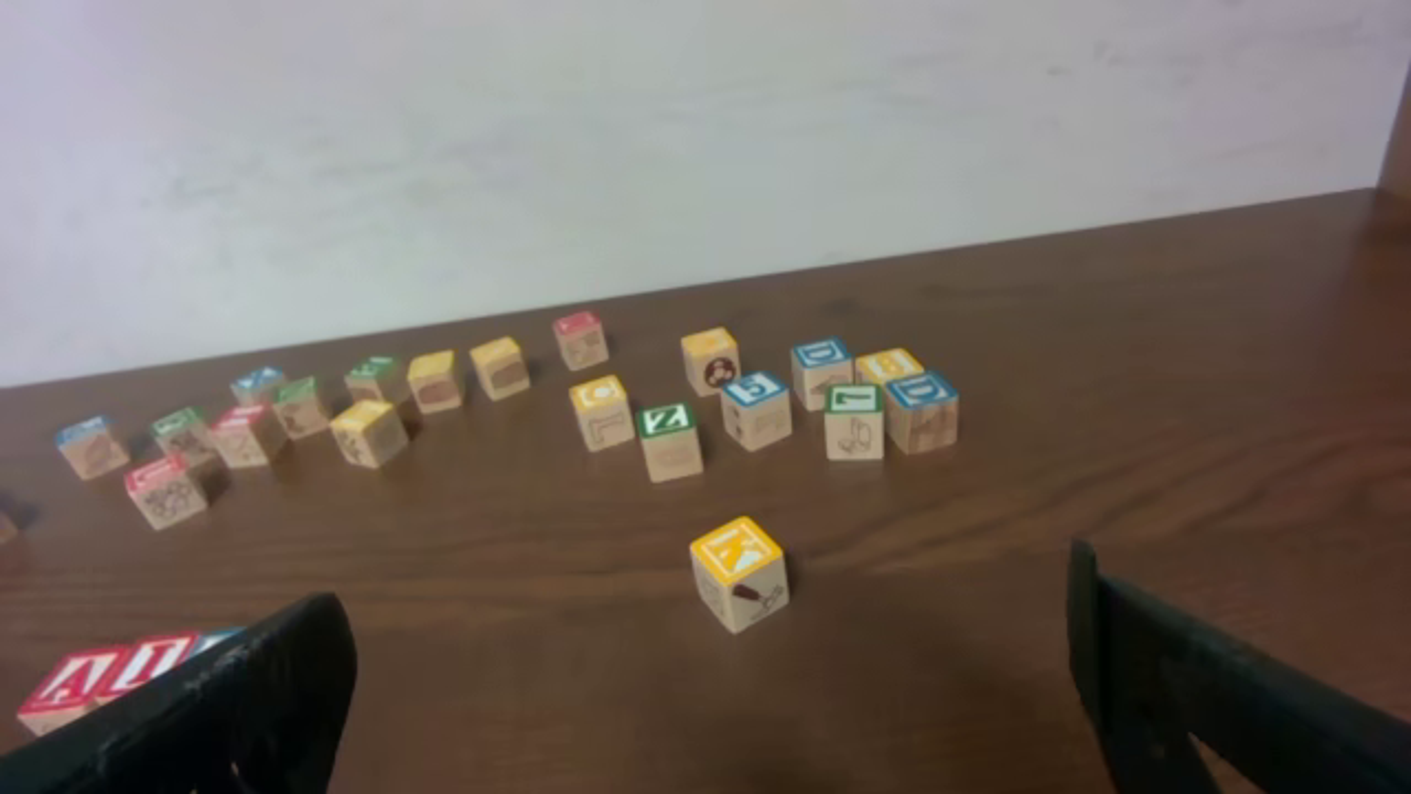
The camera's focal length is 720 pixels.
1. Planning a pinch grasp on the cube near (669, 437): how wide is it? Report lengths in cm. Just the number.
3
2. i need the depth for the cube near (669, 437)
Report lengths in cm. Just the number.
38
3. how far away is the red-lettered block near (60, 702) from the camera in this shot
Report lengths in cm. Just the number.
28
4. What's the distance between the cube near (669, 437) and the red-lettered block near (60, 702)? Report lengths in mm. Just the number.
275
